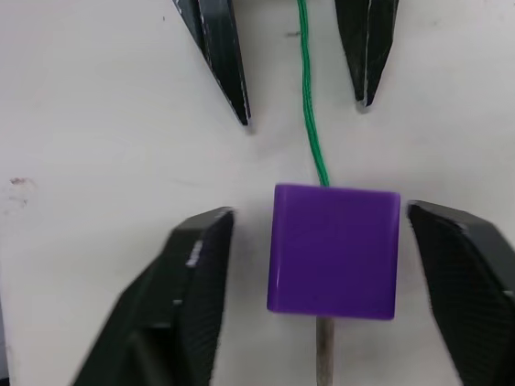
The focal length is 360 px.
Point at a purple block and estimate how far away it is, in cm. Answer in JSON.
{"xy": [334, 262], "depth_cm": 8.7}
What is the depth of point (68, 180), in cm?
11.4
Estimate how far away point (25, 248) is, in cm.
11.0
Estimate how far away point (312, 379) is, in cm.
9.9
